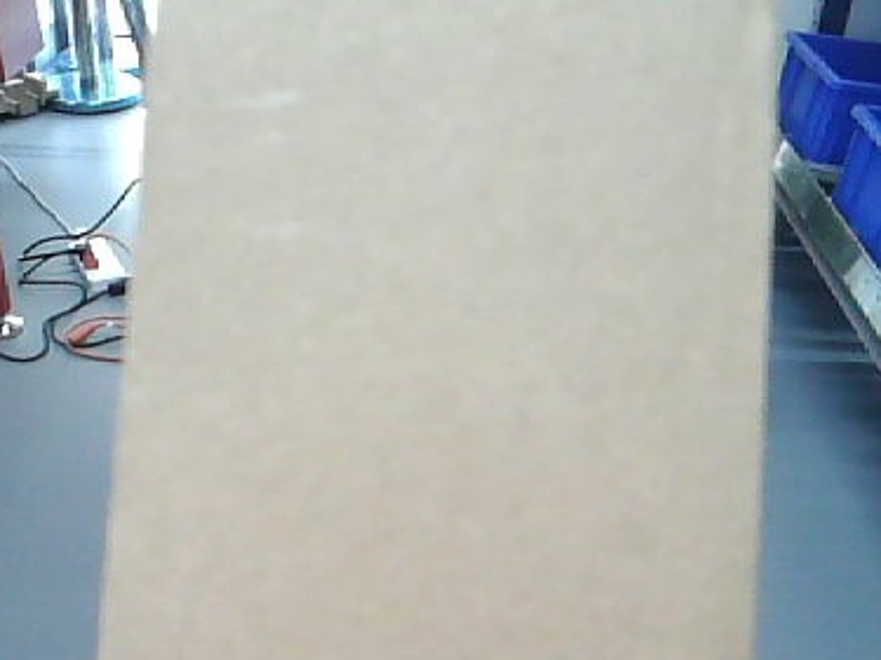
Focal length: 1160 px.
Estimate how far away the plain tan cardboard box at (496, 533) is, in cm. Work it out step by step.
Physical span: about 4.4 cm
Edge pixels: (110, 516), (758, 545)
Apparent span = sqrt((758 - 110)^2 + (545 - 516)^2) = 649 px
Depth = focal length * physical span / apparent span = 1160 * 4.4 / 649 = 7.9 cm
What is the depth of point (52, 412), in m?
2.062
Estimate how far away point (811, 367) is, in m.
2.276
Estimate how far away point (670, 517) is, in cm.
7.9
